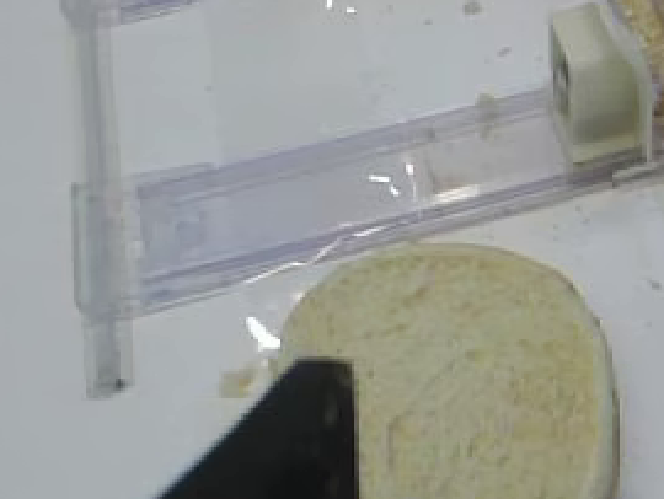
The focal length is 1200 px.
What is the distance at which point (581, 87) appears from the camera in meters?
0.290

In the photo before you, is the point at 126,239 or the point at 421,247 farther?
the point at 126,239

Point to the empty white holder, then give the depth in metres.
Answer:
(596, 79), 0.288 metres

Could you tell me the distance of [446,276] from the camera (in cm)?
29.6

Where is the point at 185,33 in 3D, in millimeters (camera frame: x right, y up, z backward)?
(-44, 66, -373)

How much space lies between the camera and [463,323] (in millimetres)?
289

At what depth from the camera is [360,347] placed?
0.957 ft

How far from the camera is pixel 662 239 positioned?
305 millimetres

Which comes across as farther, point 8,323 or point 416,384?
point 8,323

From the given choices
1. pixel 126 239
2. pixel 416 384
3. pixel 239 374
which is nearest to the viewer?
pixel 416 384

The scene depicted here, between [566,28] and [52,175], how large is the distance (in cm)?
15.3

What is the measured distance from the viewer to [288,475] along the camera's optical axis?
0.095 metres

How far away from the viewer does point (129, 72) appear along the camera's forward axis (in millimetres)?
370

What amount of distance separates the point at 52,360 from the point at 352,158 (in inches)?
3.66

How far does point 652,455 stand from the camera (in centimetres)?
27.9

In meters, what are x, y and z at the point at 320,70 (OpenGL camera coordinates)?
(-0.003, 0.053, -0.356)

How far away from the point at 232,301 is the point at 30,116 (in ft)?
0.303

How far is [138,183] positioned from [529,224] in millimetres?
111
